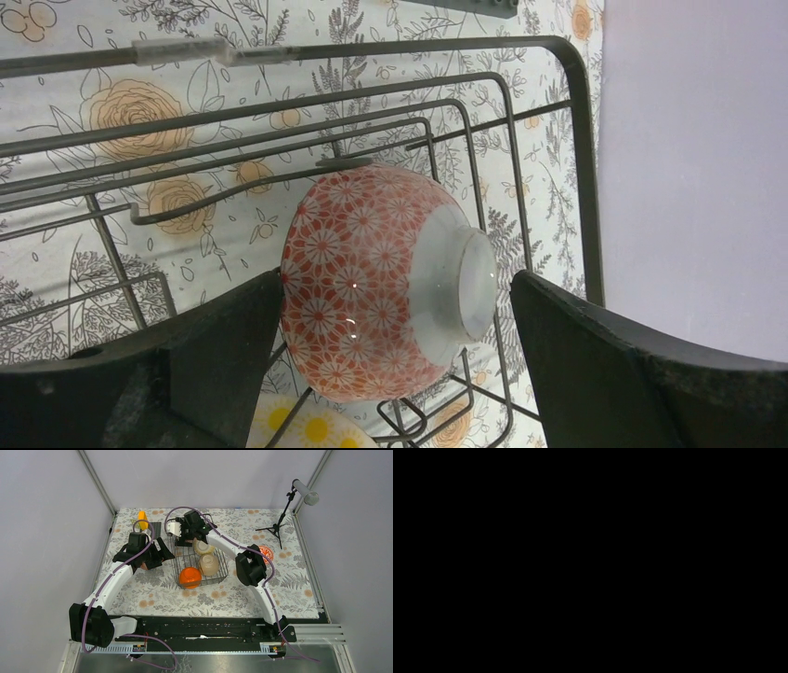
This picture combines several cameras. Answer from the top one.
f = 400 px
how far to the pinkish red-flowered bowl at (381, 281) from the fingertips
0.7 cm

